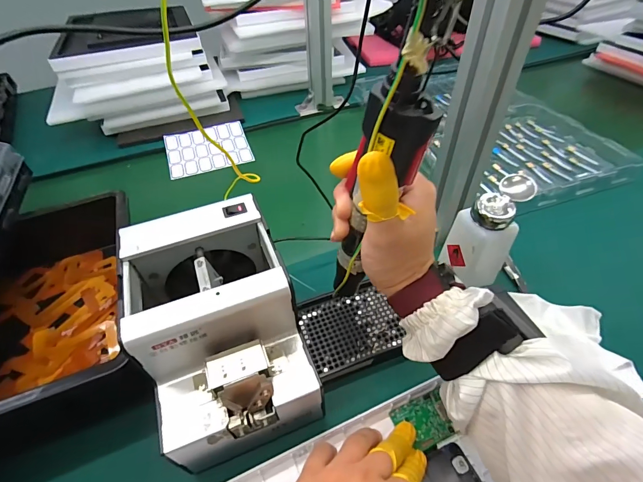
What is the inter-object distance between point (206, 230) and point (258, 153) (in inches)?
16.14

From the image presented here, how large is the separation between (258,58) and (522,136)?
22.85 inches

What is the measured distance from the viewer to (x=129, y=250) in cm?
30.3

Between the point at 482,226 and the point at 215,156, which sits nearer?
the point at 482,226

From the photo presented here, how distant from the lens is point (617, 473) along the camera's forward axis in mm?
196

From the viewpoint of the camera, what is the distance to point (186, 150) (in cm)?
70.7

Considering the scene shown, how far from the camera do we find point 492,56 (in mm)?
313

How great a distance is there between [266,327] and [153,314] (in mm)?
91

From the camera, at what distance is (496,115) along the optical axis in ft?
1.185

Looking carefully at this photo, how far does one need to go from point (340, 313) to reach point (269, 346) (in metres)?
0.123

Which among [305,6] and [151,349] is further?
[305,6]

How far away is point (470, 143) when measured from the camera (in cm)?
38.5

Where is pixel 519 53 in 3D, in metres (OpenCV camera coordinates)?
(0.176, -0.167, 0.317)

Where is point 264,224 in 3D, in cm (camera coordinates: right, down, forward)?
(-5.2, -1.5, 32.1)

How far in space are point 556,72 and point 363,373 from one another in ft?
3.978

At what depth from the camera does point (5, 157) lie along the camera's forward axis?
0.506 m

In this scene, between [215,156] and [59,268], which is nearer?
[59,268]

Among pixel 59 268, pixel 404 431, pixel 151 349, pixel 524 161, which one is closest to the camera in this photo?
pixel 151 349

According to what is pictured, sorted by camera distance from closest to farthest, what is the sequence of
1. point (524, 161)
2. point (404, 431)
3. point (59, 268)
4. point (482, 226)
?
1. point (404, 431)
2. point (482, 226)
3. point (59, 268)
4. point (524, 161)

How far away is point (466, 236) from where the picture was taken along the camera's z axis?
0.385m

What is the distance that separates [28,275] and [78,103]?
34.3cm

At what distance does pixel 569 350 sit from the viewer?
38.2 cm

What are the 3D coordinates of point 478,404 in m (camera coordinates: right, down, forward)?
(0.109, 0.112, 0.246)
